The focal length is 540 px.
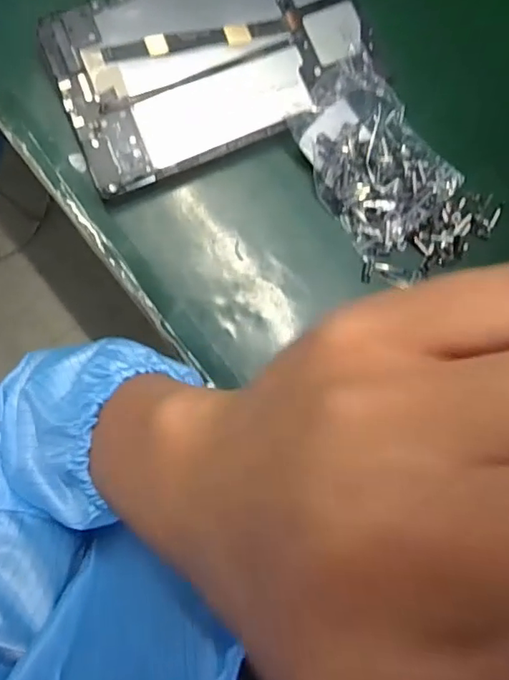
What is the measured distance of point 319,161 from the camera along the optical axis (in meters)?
0.406

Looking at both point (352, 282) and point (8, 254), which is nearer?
point (352, 282)

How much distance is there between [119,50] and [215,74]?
76 mm

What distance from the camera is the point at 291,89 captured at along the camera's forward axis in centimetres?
39.7

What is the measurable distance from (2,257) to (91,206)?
2.741 feet

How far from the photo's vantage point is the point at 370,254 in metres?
0.425

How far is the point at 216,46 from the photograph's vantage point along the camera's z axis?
39.4 cm

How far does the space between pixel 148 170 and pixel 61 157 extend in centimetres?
7.8

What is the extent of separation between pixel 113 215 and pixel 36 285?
0.794m

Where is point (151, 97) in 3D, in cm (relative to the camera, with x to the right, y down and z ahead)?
(-7.9, -18.6, 39.0)

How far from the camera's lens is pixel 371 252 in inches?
16.73

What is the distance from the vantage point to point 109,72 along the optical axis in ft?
1.260

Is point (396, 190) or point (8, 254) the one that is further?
point (8, 254)

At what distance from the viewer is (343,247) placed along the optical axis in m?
0.429

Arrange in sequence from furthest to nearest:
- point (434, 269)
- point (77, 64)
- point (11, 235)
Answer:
point (11, 235) → point (434, 269) → point (77, 64)

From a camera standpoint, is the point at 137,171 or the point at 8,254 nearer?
the point at 137,171

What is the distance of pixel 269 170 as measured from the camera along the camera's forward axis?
0.433 meters

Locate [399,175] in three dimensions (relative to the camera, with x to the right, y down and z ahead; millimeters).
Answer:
(110, -127, 411)

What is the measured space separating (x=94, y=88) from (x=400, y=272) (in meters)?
0.275

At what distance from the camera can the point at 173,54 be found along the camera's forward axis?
1.283 feet

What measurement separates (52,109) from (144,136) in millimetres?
89

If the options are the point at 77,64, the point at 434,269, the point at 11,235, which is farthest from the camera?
the point at 11,235

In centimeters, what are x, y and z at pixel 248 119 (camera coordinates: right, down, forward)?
(-0.4, -16.9, 39.6)
